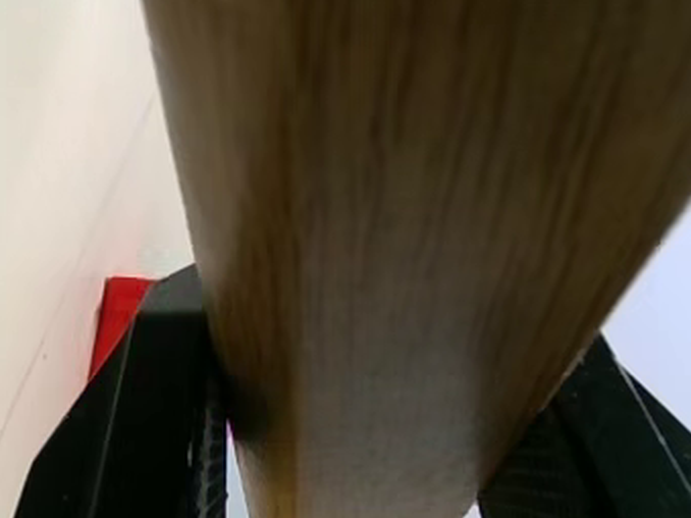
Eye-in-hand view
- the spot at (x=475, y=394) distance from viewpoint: 6.7 cm.
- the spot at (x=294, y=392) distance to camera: 6.8 cm.
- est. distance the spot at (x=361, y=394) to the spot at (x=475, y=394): 0.9 cm.
